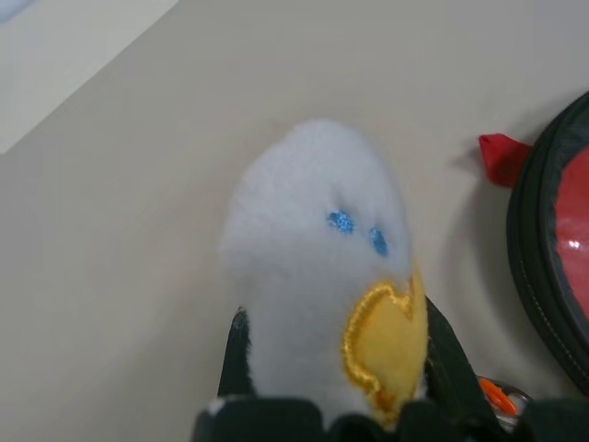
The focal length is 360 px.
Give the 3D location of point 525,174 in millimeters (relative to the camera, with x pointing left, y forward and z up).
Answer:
(-100, 156, 20)

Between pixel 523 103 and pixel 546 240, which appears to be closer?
pixel 546 240

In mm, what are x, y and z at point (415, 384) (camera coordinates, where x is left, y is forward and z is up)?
(-22, 65, -30)

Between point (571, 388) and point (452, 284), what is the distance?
5.4 centimetres

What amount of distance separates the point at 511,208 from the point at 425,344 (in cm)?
11.2

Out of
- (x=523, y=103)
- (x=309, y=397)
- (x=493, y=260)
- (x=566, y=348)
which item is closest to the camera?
(x=309, y=397)

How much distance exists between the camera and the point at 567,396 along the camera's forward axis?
0.429ft

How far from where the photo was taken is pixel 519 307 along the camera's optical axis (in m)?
0.15

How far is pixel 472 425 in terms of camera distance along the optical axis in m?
0.06

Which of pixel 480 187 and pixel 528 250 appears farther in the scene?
pixel 480 187

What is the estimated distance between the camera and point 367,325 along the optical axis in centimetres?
6.5

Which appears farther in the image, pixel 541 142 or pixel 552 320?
pixel 541 142

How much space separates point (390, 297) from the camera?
0.07 meters

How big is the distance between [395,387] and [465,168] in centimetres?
15.4

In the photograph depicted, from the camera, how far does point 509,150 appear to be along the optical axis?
0.18m

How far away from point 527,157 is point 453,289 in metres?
0.07

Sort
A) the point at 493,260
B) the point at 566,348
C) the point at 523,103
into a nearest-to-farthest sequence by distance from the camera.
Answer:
the point at 566,348 < the point at 493,260 < the point at 523,103

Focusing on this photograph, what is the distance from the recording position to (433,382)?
0.213 feet

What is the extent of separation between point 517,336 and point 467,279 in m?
0.03

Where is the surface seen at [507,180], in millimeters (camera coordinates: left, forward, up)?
(-102, 174, 19)

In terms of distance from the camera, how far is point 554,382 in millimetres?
133

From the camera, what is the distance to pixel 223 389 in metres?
0.07
